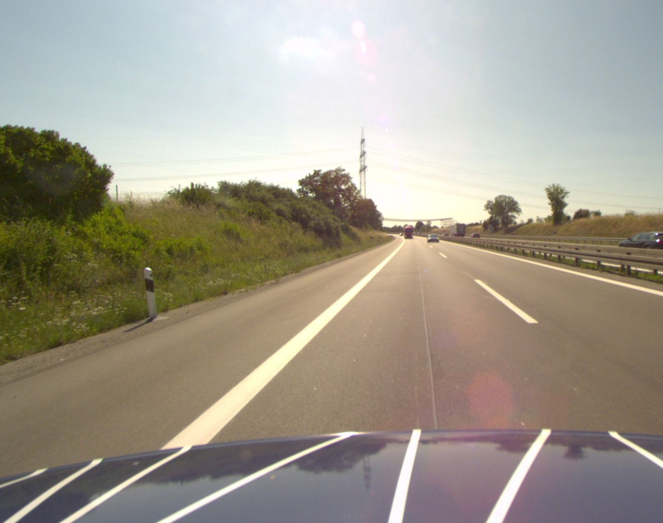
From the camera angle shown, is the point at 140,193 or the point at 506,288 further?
the point at 140,193

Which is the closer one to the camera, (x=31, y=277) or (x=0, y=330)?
(x=0, y=330)

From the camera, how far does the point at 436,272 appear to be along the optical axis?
15.6 m

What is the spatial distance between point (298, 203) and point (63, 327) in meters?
27.6

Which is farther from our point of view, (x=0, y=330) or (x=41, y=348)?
(x=0, y=330)

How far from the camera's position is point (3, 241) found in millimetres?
10762

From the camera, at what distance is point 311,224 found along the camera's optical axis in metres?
34.8

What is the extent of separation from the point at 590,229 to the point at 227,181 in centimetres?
4520

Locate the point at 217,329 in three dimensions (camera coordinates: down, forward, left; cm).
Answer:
(126, 794, 200)

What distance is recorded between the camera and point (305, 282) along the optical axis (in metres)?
14.9

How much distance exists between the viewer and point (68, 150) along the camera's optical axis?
14242mm

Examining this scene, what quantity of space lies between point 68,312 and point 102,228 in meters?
5.36

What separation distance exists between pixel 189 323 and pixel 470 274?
9835 mm

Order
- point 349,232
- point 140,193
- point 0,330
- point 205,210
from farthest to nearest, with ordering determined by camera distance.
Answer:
point 349,232 > point 205,210 > point 140,193 > point 0,330

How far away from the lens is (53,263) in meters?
10.8

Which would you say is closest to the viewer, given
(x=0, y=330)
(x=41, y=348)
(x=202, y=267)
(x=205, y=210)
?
(x=41, y=348)

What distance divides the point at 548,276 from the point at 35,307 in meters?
13.7

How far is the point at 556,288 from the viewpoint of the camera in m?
9.72

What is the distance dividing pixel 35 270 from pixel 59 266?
749 mm

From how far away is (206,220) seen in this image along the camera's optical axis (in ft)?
74.7

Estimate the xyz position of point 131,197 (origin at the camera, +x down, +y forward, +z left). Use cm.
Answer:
(-307, 2056, 899)

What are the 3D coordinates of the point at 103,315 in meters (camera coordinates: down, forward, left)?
(1.01, 8.84, 4.28)

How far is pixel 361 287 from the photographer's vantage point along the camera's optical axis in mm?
12254
